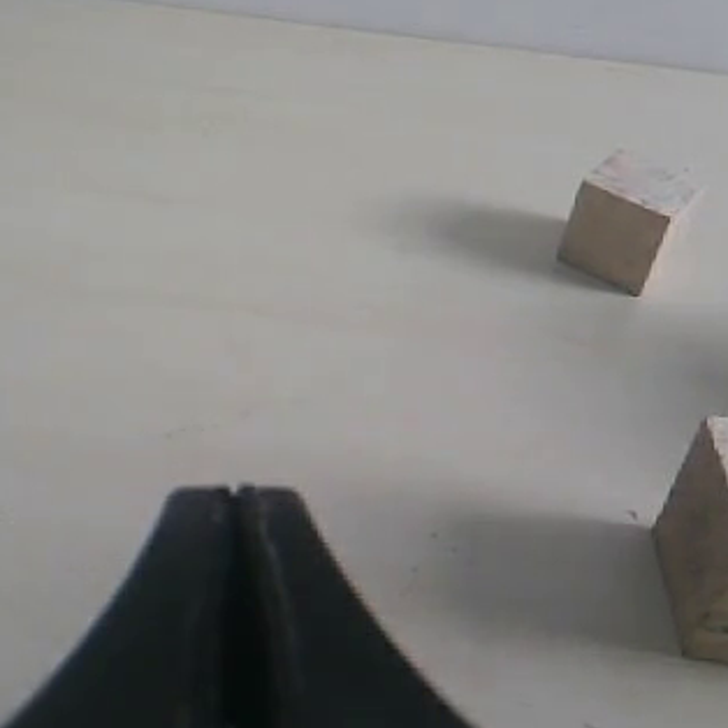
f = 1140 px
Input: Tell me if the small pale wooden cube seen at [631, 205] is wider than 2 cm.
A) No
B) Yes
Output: B)
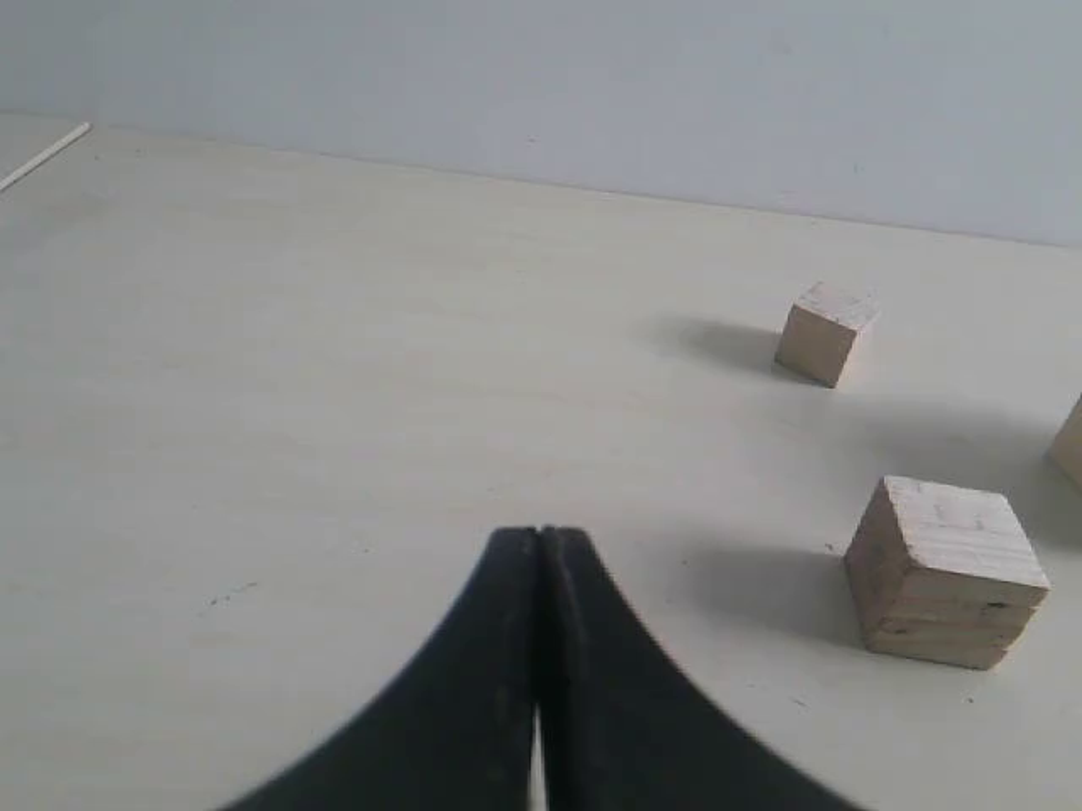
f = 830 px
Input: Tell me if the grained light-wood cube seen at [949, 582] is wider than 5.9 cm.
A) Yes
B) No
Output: A)
